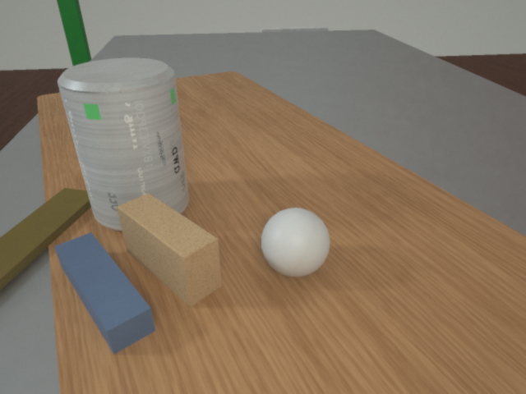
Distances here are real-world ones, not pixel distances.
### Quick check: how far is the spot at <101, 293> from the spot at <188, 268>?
49mm

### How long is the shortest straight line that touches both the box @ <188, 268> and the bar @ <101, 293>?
16mm

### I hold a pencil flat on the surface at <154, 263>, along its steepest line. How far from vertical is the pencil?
0°

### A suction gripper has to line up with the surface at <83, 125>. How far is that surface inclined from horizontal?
90°

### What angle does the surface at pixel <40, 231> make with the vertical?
90°

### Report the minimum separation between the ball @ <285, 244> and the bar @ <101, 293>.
72mm

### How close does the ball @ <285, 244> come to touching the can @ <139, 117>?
79mm

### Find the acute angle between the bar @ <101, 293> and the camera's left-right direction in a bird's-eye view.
50°

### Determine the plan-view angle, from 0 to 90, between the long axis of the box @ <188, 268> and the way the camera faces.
46°

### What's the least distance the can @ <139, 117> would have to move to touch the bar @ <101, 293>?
22mm

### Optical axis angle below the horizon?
32°

